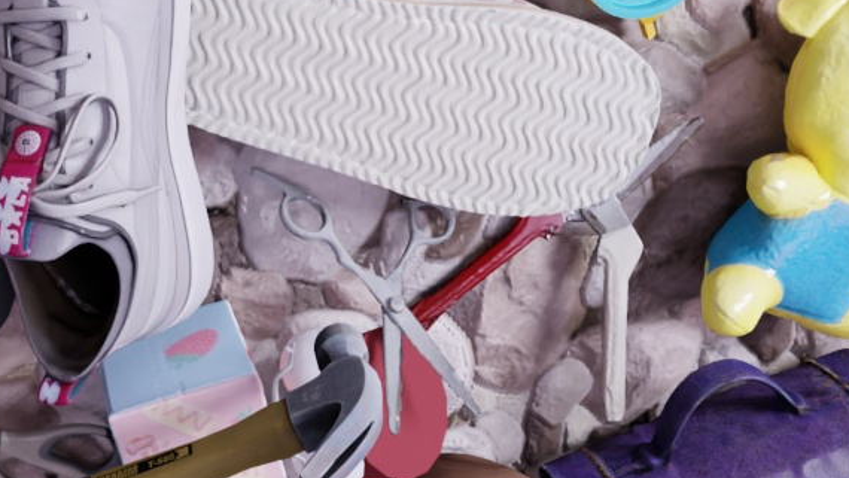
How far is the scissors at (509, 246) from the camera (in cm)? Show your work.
Edge pixels: (697, 115), (614, 422)
True size parallel to the image plane ≈ 17.9 cm
Size in the image = √((697 - 614)² + (422 - 115)²) = 318 px
Focal length ≈ 1370 px
Depth = focal length × true size / size in the image = 1370 × 17.9 / 318 = 77.1 cm
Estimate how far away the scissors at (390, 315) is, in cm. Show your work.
Edge pixels: (256, 167), (396, 431)
True size parallel to the image plane ≈ 15.5 cm
Size in the image = √((396 - 256)² + (431 - 167)²) = 299 px
Depth = focal length × true size / size in the image = 1370 × 15.5 / 299 = 71.0 cm
